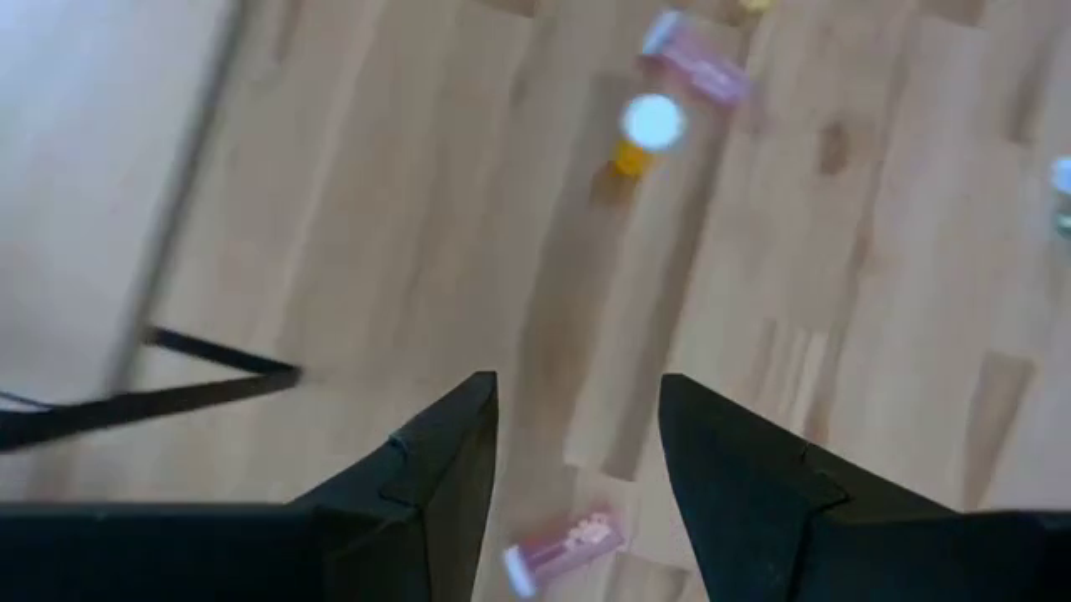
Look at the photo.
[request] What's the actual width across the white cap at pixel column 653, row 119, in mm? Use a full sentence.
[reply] To fit around the white cap at pixel column 653, row 119, the fingers should spread 29 millimeters.
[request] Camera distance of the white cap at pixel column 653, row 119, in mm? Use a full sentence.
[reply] The white cap at pixel column 653, row 119 lies at roughly 264 millimeters from the camera.
